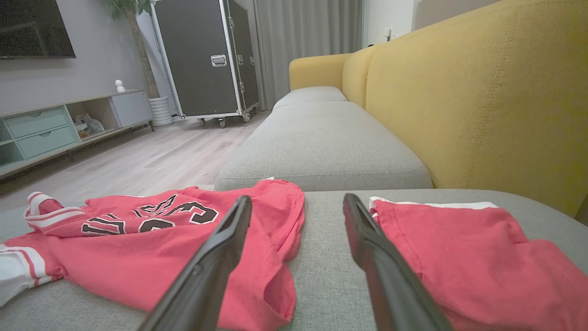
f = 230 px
how far away is the point at (258, 259) from the camera in this shot
Reply in plain English.
0.7ft.
how far away is the point at (92, 59) from the camera in this shot
Reply in plain English.
7.6ft.
how far away is the point at (278, 277) from the camera in this shot
Reply in plain English.
0.6ft.
how far away is the point at (291, 124) from the camera in this shot
Reply in plain English.
2.9ft.
how far away is the point at (217, 145) from the camera in this shot
Reply in plain English.
6.6ft.
how far away is the point at (323, 82) from the camera in this shot
Reply in plain English.
8.3ft.
Where along the depth axis is the point at (166, 53), counting from the camera? Reply in plain English.
It's roughly 7.5ft from the lens.
